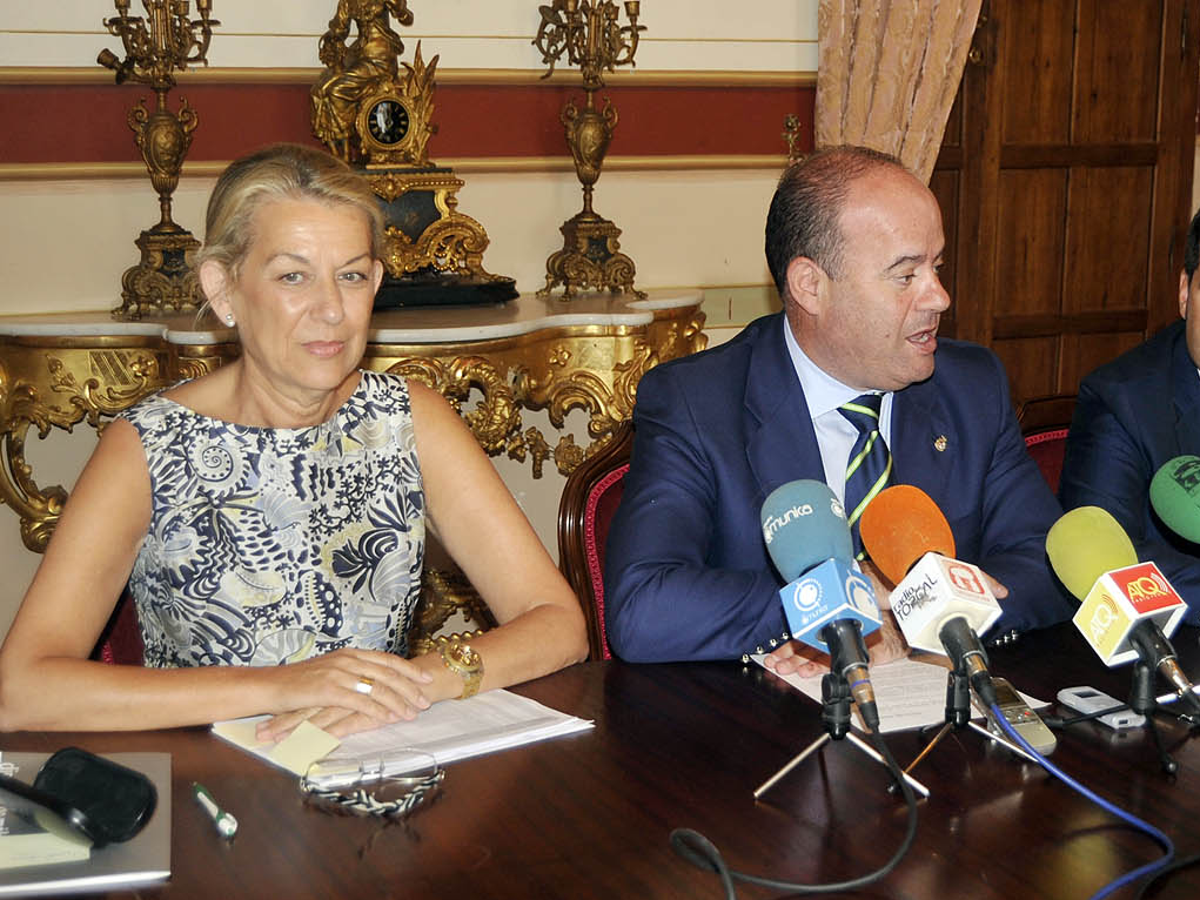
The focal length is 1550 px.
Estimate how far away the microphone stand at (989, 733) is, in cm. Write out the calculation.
Edge pixels: (918, 790), (1038, 701)
Real size ≈ 15.6 cm
Apparent size = sqrt((1038 - 918)^2 + (790 - 701)^2) = 149 px
Depth = focal length * real size / apparent size = 1550 * 15.6 / 149 = 162.3 cm
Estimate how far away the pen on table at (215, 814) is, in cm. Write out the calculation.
Edge pixels: (195, 782), (233, 838)
Real size ≈ 6.6 cm
Apparent size = sqrt((233 - 195)^2 + (838 - 782)^2) = 68 px
Depth = focal length * real size / apparent size = 1550 * 6.6 / 68 = 150.4 cm
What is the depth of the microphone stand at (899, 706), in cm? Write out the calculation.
Edge pixels: (753, 794), (931, 794)
Real size ≈ 17.0 cm
Apparent size = 931 - 753 = 178 px
Depth = focal length * real size / apparent size = 1550 * 17.0 / 178 = 148.0 cm
